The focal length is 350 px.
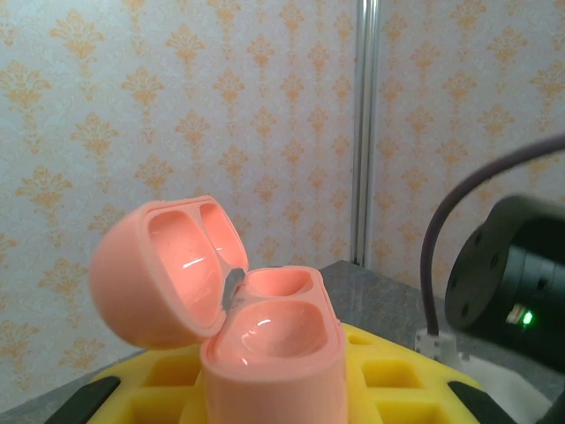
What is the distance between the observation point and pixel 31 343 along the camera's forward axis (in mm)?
461

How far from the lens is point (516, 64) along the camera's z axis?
22.29 inches

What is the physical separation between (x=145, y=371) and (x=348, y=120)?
777 mm

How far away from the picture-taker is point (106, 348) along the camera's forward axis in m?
0.529

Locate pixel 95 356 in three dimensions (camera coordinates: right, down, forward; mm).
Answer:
(-276, 217, 520)

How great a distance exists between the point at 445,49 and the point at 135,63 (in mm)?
545

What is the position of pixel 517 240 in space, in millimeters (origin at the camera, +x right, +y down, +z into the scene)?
(98, 11, 141)

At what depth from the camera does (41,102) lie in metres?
0.416

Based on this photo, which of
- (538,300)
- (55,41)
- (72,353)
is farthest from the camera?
(72,353)

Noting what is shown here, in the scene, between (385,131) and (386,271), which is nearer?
(385,131)

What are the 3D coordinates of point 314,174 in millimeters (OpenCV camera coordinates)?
(79, -83, 751)

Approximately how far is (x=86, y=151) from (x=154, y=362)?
1.524 feet

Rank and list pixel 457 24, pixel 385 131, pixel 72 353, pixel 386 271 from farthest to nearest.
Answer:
pixel 386 271 → pixel 385 131 → pixel 457 24 → pixel 72 353

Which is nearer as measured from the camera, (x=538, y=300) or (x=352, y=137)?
(x=538, y=300)

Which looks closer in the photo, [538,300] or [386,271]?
[538,300]

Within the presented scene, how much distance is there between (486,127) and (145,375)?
0.706 meters

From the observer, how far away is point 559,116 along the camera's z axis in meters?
0.538

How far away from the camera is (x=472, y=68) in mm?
615

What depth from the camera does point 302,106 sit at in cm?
68.8

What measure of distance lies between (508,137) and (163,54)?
0.580 meters

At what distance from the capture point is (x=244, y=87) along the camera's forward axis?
593mm

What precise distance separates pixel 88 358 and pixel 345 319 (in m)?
0.422

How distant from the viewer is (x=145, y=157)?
1.674 ft
